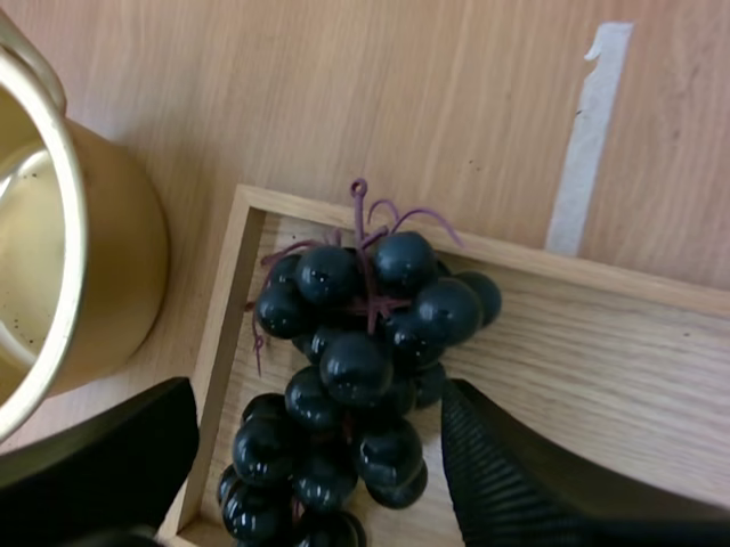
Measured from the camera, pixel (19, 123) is 22 cm away.
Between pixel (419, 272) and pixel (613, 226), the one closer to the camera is pixel (419, 272).
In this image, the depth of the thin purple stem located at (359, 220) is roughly 16 cm.
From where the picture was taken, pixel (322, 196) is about 20 cm away.
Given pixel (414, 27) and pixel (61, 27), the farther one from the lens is pixel (61, 27).
